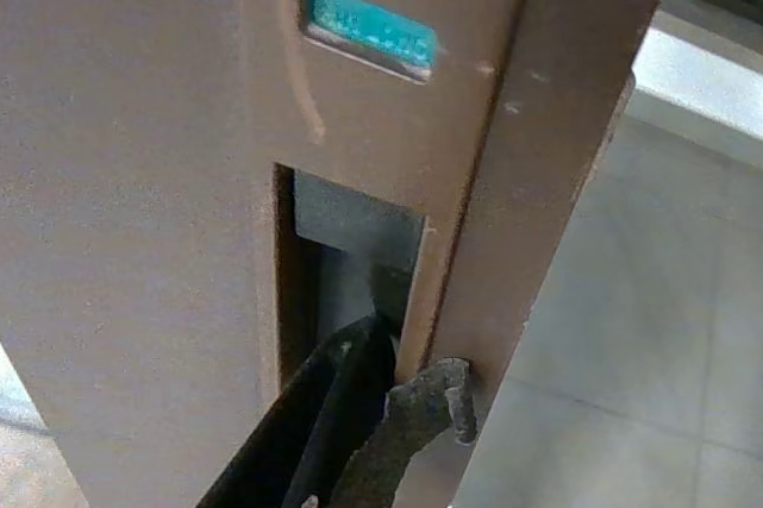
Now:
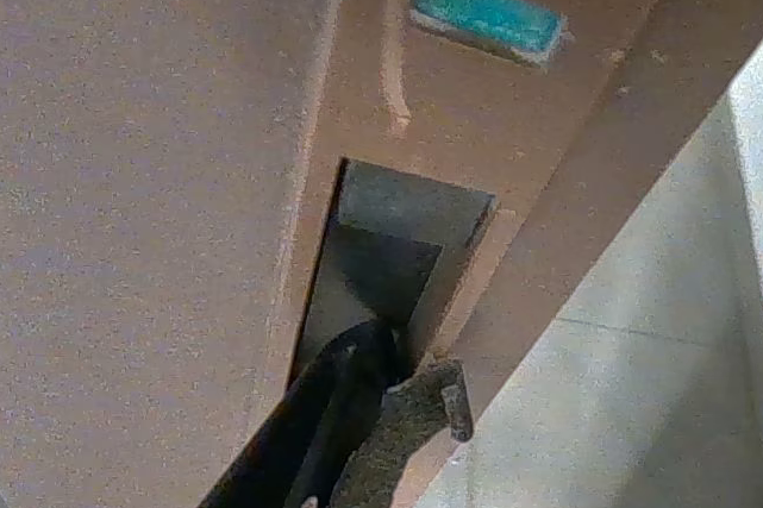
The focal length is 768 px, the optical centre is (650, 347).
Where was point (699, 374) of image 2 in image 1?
out of view
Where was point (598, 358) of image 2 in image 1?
out of view
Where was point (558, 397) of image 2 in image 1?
out of view
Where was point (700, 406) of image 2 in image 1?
out of view
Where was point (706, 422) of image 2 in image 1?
out of view
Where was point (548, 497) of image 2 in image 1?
out of view
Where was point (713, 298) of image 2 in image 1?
out of view
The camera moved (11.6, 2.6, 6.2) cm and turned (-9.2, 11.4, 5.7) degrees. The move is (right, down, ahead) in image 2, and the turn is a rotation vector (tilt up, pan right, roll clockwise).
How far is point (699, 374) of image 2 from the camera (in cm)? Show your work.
Same point in image 1: out of view, so can't triangulate
Depth ≈ 144.8 cm
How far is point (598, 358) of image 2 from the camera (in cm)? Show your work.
Same point in image 1: out of view, so can't triangulate
Depth ≈ 136.1 cm
